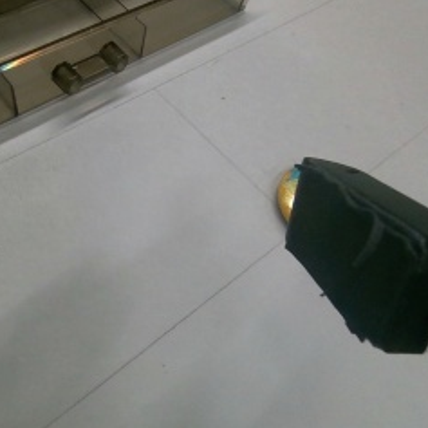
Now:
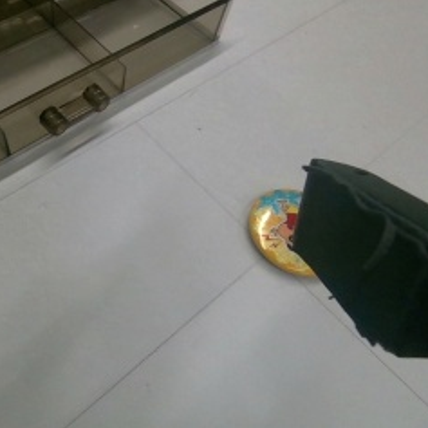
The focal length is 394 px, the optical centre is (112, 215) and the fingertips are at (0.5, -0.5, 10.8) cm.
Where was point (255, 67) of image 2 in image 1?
[283, 39]
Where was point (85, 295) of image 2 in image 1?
[97, 265]
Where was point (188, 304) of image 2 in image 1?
[210, 279]
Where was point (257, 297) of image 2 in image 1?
[284, 273]
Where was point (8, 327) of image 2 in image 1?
[10, 296]
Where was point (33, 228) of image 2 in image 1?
[40, 192]
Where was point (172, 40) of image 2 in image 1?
[195, 6]
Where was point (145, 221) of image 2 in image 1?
[163, 189]
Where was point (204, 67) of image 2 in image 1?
[229, 37]
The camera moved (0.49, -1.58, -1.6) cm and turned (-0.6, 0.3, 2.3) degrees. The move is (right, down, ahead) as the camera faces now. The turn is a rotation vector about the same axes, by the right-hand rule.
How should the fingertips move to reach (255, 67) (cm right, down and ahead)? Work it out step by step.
In image 1: (283, 39)
Lens distortion: small
With the camera's turn undone = (283, 39) rotated by (0.6, -0.3, -2.3) degrees = (274, 28)
Disparity in y = 28 - 67 = -39 px
Pixels from centre = 28 - 215 = -187 px
Depth = (focal length · move down - pixels from centre · move ahead) / disparity = (394 · (-1.58) - (-187) · (-1.6)) / (-39) = (-622.52 - 299.2) / (-39) = -921.72 / (-39) = 23.6 cm
Right of the camera = (x - centre x) · depth / focal length = (255 - 112) · 23.6 / 394 = 8.6 cm
Down from the camera = (y - centre y) · depth / focal length = (67 - 215) · 23.6 / 394 = -8.9 cm
From the fingertips = (right, down, depth) - fingertips = (8.6, -8.9, 23.6) - (0.5, -0.5, 10.8) = (8.1, -8.4, 12.8) cm
If I closed now, would that point be between the fingertips? no
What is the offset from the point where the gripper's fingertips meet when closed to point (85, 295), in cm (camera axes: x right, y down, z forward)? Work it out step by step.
In image 1: (97, 265)
Lens distortion: small
With the camera's turn undone = (97, 265) rotated by (0.6, -0.3, -2.3) degrees = (97, 261)
Disparity in y = 261 - 295 = -34 px
Pixels from centre = 261 - 215 = 46 px
Depth = (focal length · move down - pixels from centre · move ahead) / disparity = (394 · (-1.58) - 46 · (-1.6)) / (-34) = (-622.52 - (-73.6)) / (-34) = -548.92 / (-34) = 16.1 cm
Right of the camera = (x - centre x) · depth / focal length = (85 - 112) · 16.1 / 394 = -1.1 cm
Down from the camera = (y - centre y) · depth / focal length = (295 - 215) · 16.1 / 394 = 3.3 cm
From the fingertips = (right, down, depth) - fingertips = (-1.1, 3.3, 16.1) - (0.5, -0.5, 10.8) = (-1.6, 3.8, 5.3) cm
If I closed now, would that point be between the fingertips? no
